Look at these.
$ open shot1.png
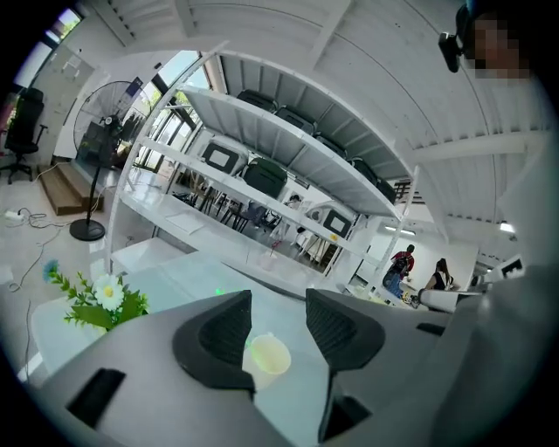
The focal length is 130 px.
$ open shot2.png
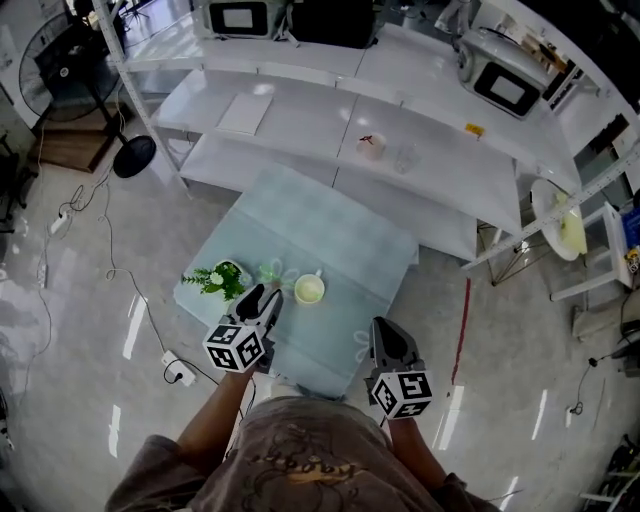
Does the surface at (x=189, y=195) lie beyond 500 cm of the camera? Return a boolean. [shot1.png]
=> False
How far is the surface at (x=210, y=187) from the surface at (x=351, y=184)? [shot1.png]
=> 169.9 cm
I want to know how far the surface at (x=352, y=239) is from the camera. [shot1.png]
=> 142.5 cm
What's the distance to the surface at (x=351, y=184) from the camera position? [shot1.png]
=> 91.0 cm
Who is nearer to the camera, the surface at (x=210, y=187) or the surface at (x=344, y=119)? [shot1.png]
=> The surface at (x=344, y=119)
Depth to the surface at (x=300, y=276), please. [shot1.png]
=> 103.5 cm
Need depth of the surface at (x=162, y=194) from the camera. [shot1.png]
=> 98.2 cm
